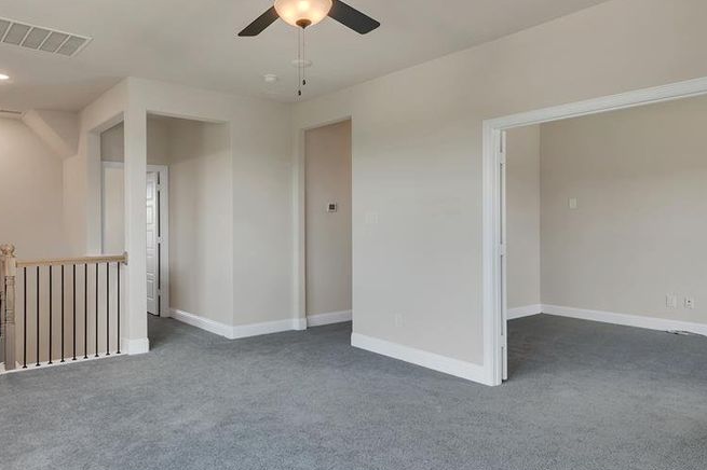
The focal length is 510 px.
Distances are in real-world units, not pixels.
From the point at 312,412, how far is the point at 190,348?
7.28 ft

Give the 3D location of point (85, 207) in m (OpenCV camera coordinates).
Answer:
(-3.40, -0.35, 6.42)

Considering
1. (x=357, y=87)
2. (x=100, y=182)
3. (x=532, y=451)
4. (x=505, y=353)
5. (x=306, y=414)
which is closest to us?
(x=532, y=451)

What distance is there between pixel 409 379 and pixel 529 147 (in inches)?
166

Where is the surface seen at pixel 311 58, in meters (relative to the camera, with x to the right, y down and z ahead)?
(-0.37, -1.54, 4.42)

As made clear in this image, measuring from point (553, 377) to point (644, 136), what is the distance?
361 centimetres

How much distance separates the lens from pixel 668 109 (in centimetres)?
606

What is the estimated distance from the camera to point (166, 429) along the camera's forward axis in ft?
10.6

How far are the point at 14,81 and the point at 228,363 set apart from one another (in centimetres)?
359

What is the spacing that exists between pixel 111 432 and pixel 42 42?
9.82ft

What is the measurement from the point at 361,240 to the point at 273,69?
191cm

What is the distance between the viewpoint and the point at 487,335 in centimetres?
414

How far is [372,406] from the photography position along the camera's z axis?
12.0ft

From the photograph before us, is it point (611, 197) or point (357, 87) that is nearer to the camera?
point (357, 87)

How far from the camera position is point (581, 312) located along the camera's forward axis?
6864 millimetres

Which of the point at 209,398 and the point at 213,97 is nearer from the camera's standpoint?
the point at 209,398

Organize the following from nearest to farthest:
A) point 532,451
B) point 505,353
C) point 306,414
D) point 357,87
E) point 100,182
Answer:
point 532,451 < point 306,414 < point 505,353 < point 357,87 < point 100,182

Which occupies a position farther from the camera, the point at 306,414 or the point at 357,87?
the point at 357,87

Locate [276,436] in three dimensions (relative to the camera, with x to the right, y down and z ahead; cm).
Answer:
(-47, 122, 315)

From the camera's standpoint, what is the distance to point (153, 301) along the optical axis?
7.23 m

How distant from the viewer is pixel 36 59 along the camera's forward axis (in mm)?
4358

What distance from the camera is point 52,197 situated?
723 cm

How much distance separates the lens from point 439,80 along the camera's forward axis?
4474mm
